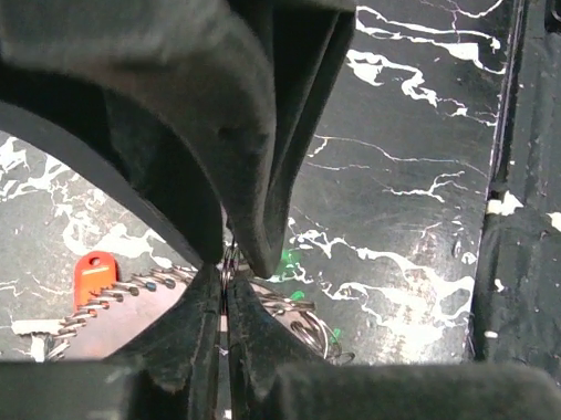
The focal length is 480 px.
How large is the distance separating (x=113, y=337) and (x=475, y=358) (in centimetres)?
16.9

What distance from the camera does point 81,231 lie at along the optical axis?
25.6 centimetres

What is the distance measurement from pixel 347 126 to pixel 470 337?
0.13 m

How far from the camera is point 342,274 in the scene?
0.25 meters

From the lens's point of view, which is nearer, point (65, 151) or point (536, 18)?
point (65, 151)

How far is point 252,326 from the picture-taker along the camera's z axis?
0.09m

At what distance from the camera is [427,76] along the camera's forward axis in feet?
0.98

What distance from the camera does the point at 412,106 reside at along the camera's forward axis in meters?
0.29

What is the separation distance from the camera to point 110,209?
26.1 centimetres

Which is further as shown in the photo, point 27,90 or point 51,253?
point 51,253

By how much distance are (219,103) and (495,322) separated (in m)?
0.22

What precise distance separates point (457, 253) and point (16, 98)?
227 mm

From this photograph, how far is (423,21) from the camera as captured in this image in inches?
12.52

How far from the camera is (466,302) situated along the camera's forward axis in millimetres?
244

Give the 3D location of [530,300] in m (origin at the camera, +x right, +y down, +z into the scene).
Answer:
(0.123, 0.045, 0.248)

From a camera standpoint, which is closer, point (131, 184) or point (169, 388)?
point (169, 388)

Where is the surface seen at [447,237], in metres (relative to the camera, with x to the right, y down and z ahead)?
(0.086, 0.014, 0.258)
